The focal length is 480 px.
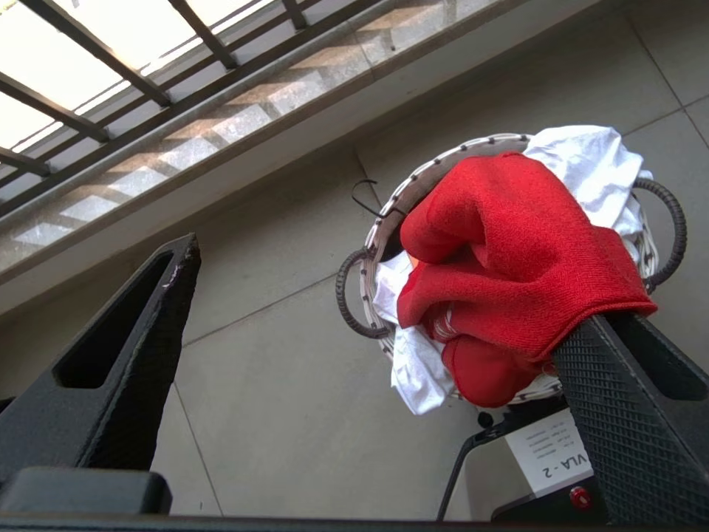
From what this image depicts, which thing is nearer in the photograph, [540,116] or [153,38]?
[153,38]

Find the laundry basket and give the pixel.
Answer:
[388, 214]

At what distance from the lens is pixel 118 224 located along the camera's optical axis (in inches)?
37.20

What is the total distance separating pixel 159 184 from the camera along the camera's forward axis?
0.859 m

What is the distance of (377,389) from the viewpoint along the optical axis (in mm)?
1056

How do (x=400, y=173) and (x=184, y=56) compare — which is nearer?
(x=184, y=56)

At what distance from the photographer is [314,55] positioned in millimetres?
828

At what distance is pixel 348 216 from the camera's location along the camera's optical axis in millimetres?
1088

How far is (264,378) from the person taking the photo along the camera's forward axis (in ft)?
3.590

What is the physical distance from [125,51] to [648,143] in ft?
3.195

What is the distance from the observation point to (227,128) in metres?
0.843

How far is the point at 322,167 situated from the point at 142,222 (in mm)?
413

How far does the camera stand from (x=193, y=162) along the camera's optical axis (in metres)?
0.849

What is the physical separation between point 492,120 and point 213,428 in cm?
93.7

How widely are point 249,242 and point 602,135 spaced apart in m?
0.751

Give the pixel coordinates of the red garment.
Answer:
(513,251)

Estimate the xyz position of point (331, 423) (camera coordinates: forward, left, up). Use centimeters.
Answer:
(106.5, 5.3, -35.1)

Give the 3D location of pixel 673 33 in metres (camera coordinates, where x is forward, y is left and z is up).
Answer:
(0.989, -0.629, 0.459)

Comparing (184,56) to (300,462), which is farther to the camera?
(300,462)
